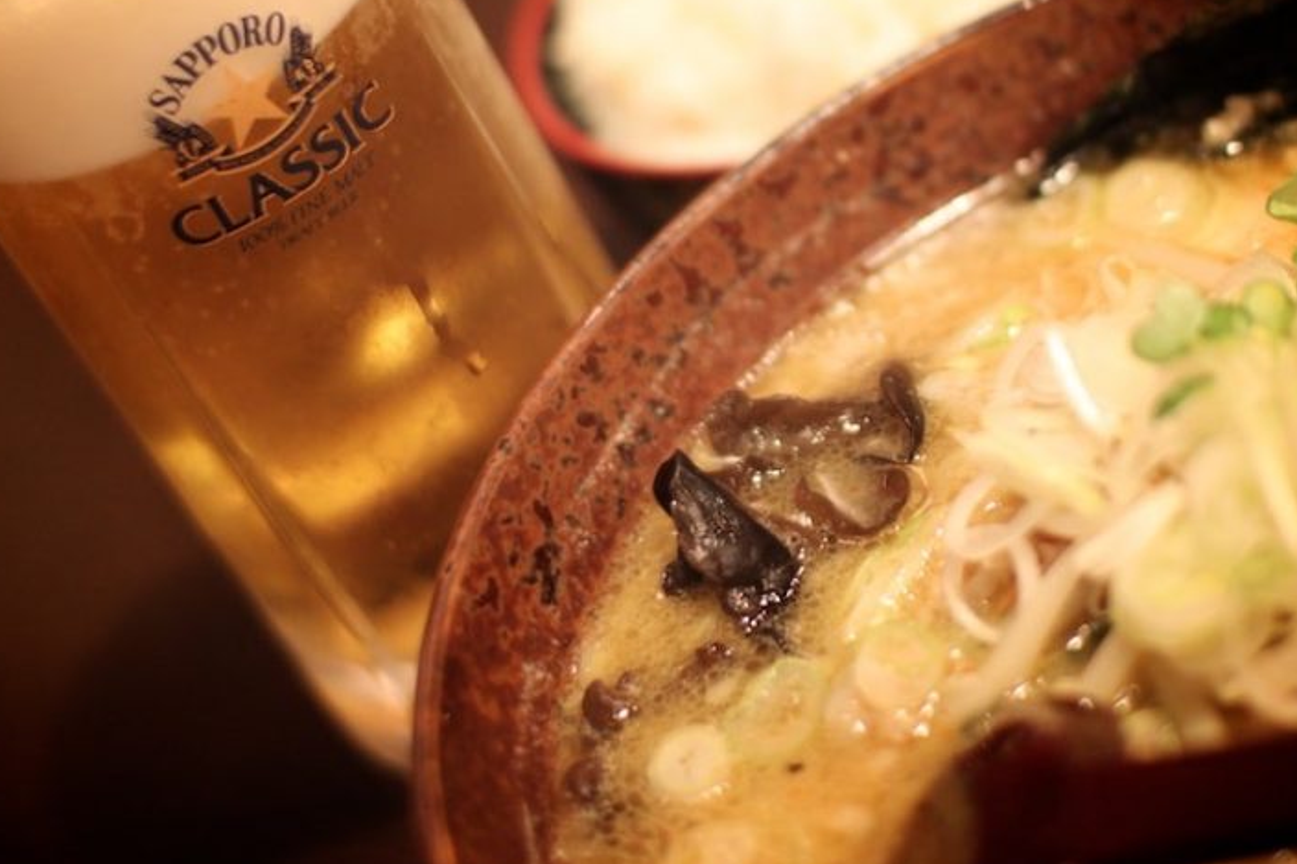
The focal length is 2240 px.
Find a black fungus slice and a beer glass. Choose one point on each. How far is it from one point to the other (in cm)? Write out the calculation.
Black fungus slice: pixel (822, 455), depth ≈ 28.8 cm
Beer glass: pixel (229, 146), depth ≈ 27.4 cm
Offset in the image plane ≈ 8.3 cm
Depth offset = 28.8 - 27.4 = 1.4 cm
Distance = √(offset in the image plane² + depth offset²) = √(8.3² + 1.4²) = 8.4 cm
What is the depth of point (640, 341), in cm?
29.0
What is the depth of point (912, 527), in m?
0.275
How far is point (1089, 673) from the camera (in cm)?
25.0
